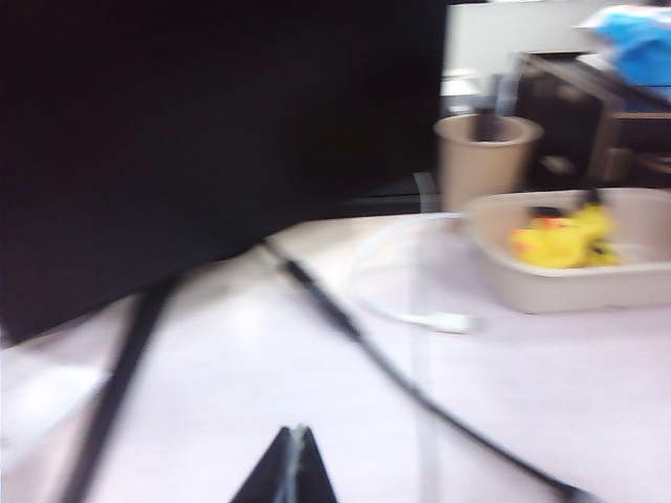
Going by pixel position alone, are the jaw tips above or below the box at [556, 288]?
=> below
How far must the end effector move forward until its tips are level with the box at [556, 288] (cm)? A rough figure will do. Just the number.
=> 19
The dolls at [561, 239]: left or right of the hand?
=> right
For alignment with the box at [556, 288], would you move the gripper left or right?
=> right
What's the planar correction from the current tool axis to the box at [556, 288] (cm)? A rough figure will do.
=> 14 to the right, 9 down
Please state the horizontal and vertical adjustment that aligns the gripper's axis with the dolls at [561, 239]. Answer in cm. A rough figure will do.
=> 16 to the right, 8 down
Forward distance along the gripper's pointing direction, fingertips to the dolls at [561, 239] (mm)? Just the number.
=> 241
